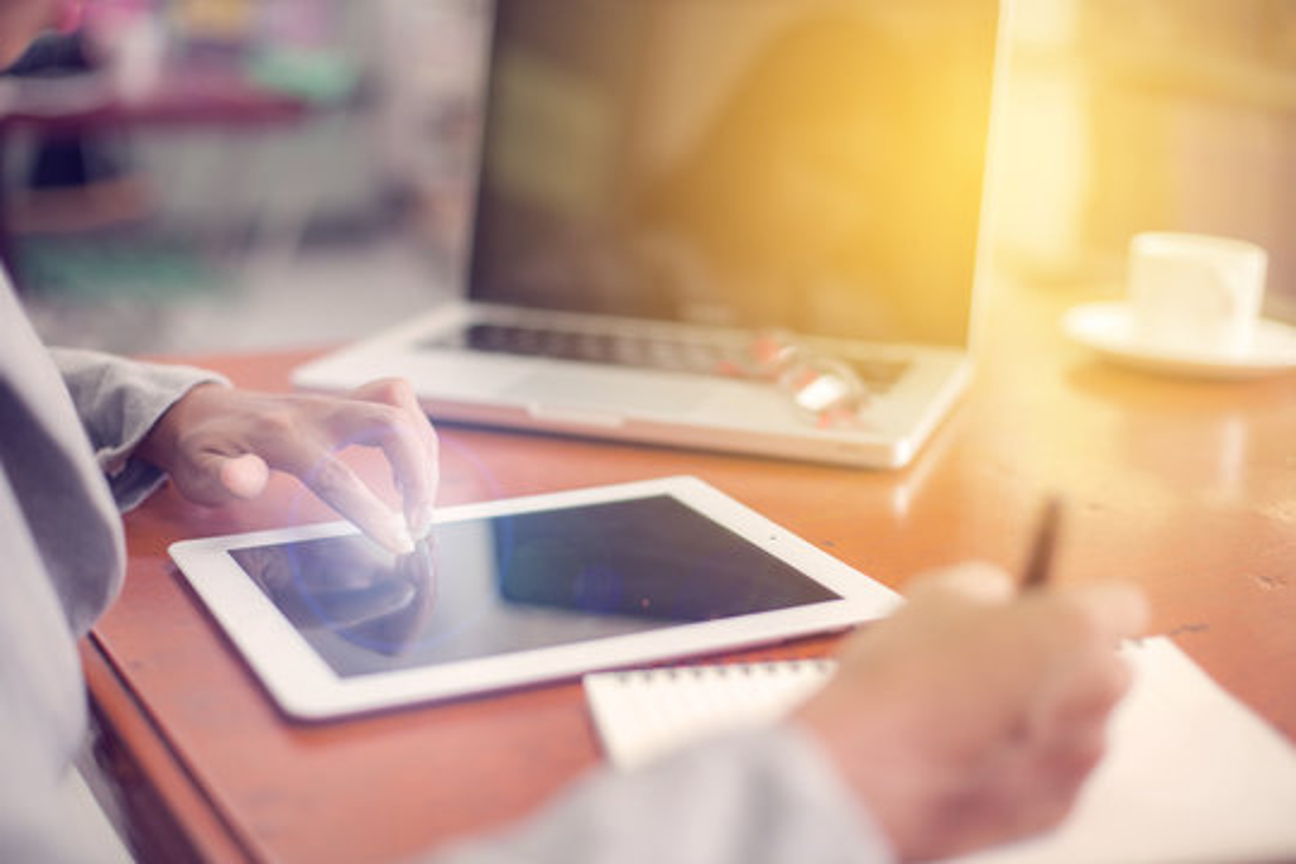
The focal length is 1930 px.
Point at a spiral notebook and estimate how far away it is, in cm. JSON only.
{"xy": [694, 702], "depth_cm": 64.0}
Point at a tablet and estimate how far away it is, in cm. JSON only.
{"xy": [517, 594], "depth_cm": 72.8}
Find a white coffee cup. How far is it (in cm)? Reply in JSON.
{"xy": [1196, 291], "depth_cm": 105.3}
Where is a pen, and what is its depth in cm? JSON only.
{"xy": [1042, 546], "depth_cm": 58.8}
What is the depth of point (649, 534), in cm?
79.3
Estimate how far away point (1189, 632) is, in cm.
72.7
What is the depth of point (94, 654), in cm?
70.2
